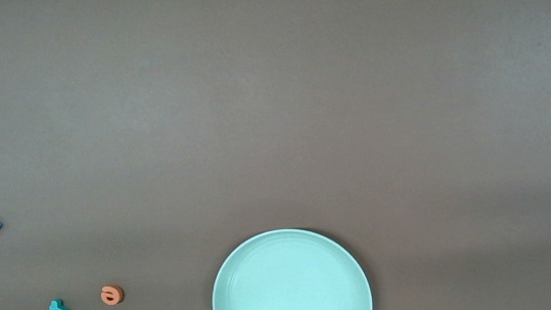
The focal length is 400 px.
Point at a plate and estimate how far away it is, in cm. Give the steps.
Pixel: (291, 293)
Opposite edges: (213, 304), (371, 304)
Size in the image = 371 - 213 = 158 px
Real size ≈ 19.8 cm
Depth = focal length × real size / size in the image = 400 × 19.8 / 158 = 50.1 cm
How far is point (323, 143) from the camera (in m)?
0.47
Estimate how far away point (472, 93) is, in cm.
45.1
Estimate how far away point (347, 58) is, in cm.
45.1
